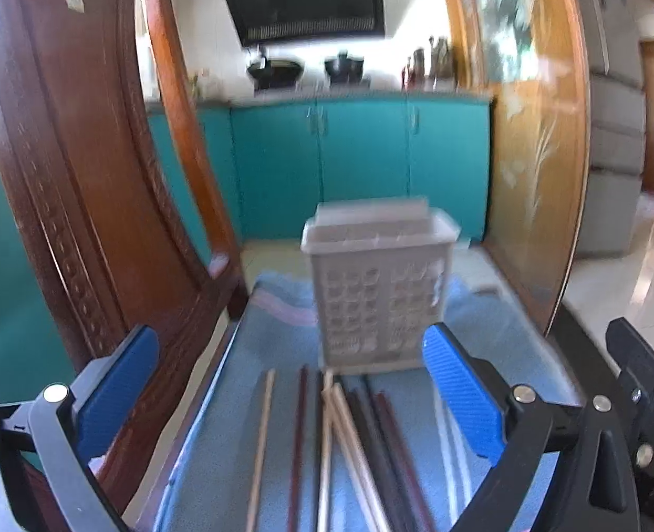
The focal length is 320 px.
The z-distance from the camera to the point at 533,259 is 1085mm.
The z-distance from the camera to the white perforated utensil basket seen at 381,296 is 336mm.
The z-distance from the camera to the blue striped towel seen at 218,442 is 268mm.
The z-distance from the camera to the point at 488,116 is 1342mm.
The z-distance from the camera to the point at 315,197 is 1610mm.
